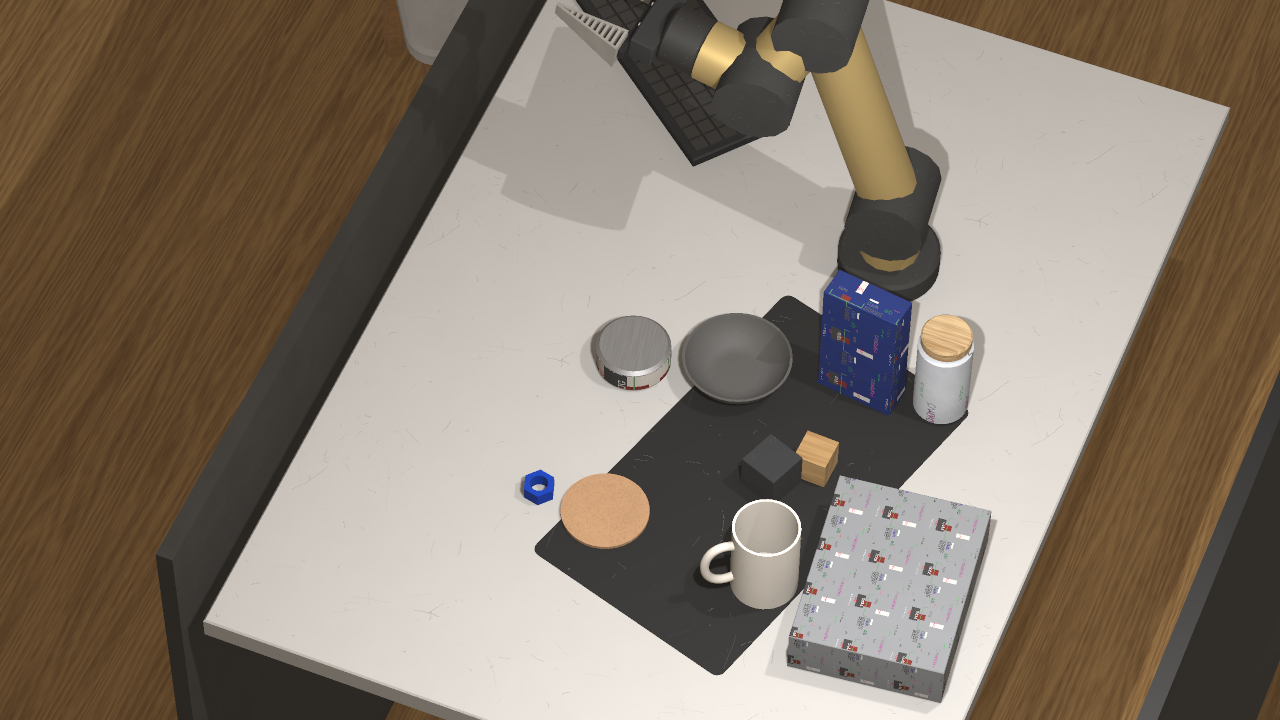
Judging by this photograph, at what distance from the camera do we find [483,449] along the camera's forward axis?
5365 millimetres

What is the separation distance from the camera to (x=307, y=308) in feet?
17.49

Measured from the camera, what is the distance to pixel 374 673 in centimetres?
518.9

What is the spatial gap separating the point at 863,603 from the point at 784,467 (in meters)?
0.20

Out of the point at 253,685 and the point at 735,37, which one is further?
the point at 253,685

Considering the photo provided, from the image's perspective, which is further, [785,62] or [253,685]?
[253,685]

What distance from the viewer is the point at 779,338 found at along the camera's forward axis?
5.42 m

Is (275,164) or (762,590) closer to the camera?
(762,590)

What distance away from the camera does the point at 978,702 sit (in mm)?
6224

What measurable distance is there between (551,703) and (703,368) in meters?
0.47

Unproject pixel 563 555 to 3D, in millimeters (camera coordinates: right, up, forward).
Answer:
(-84, -215, 5281)

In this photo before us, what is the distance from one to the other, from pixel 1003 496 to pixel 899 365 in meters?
0.18

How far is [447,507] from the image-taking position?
5318 mm

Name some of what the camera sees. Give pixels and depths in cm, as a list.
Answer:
- can (633, 352): 540.2 cm
- coaster (605, 511): 531.1 cm

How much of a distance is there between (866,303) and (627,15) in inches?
24.53

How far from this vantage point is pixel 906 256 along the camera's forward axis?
5.42m

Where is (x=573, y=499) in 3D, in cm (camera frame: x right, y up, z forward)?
(-7.4, -15.4, 532.0)

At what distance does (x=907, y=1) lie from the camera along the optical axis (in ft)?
22.72
